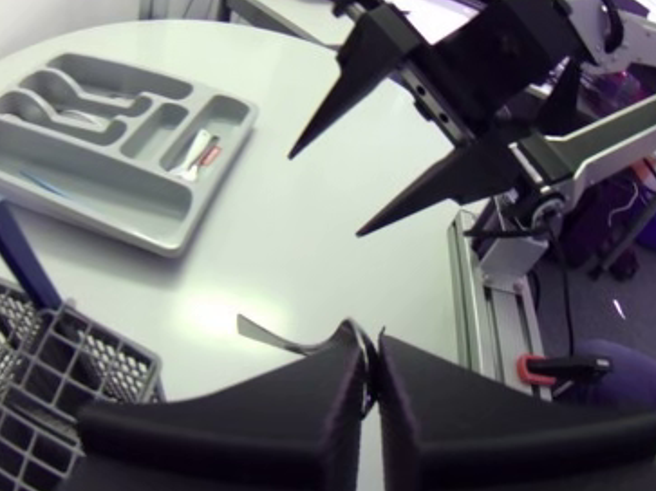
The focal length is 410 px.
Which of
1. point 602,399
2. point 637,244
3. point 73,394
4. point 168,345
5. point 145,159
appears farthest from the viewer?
point 637,244

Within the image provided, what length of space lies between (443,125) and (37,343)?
0.253 meters

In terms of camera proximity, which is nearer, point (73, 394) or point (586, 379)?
point (73, 394)

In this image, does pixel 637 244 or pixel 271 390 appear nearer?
pixel 271 390

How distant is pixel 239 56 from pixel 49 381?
0.698m

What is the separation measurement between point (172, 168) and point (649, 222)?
2607mm

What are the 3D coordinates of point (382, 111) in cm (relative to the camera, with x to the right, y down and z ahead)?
(9.3, -23.9, 69.4)

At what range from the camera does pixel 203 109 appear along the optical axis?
19.48 inches

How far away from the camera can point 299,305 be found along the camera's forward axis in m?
0.379

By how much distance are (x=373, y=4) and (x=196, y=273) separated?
0.280m

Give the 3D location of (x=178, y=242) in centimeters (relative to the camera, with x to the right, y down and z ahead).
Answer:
(-13.5, -0.2, 35.1)

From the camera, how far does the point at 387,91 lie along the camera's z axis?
30.05 inches

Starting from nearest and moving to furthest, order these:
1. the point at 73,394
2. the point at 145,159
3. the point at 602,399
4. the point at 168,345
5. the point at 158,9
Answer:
the point at 73,394 < the point at 168,345 < the point at 145,159 < the point at 602,399 < the point at 158,9

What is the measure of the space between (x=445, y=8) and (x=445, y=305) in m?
1.793

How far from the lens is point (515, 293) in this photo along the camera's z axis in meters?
0.401

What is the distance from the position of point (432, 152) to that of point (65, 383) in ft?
1.978

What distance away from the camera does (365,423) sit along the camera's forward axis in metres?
0.312

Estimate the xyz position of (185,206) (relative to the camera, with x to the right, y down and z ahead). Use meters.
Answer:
(-0.149, -0.040, 0.408)

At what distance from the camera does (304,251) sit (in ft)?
1.400

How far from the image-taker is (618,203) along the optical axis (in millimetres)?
1377

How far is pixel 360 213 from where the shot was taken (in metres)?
0.489

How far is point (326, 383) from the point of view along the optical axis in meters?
0.068

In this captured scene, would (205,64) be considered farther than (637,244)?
No
